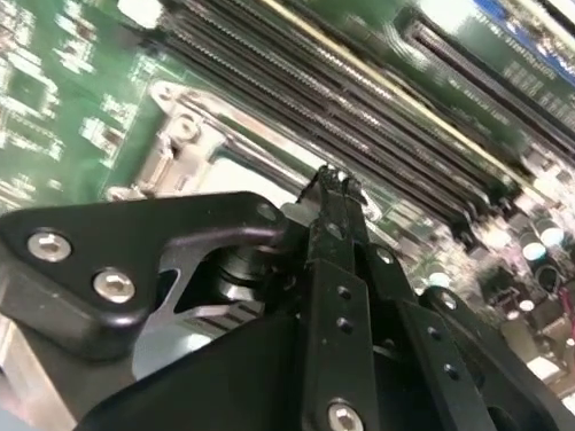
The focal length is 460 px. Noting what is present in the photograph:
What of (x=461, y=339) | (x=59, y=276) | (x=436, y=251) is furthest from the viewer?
(x=436, y=251)

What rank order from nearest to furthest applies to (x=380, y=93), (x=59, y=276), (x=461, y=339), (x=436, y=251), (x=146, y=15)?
1. (x=59, y=276)
2. (x=461, y=339)
3. (x=146, y=15)
4. (x=380, y=93)
5. (x=436, y=251)

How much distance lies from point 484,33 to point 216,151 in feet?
0.334

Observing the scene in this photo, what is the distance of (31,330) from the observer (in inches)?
2.71

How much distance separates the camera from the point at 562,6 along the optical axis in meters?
0.079

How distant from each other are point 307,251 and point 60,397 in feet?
0.204

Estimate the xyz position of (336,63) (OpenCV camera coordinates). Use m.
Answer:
(0.017, -0.052, 0.155)

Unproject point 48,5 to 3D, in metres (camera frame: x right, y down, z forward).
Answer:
(-0.080, -0.071, 0.156)

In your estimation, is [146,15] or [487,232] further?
[487,232]

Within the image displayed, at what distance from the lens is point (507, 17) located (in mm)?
133

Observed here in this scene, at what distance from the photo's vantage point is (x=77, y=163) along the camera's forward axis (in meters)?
0.192

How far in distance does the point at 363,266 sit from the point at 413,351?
3.5 centimetres

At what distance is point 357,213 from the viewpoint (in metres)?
0.142

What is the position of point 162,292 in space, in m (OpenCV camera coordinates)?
(-0.025, 0.016, 0.093)

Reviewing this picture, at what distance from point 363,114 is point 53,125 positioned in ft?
0.399

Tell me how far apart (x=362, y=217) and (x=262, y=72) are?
0.204 ft

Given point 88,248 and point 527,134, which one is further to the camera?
point 527,134

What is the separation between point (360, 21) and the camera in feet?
0.487

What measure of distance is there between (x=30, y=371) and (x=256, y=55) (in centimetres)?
12.0

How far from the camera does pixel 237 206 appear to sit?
106 millimetres

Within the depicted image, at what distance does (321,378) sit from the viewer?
6.7 cm

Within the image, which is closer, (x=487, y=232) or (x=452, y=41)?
(x=452, y=41)

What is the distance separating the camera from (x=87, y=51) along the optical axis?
0.537ft
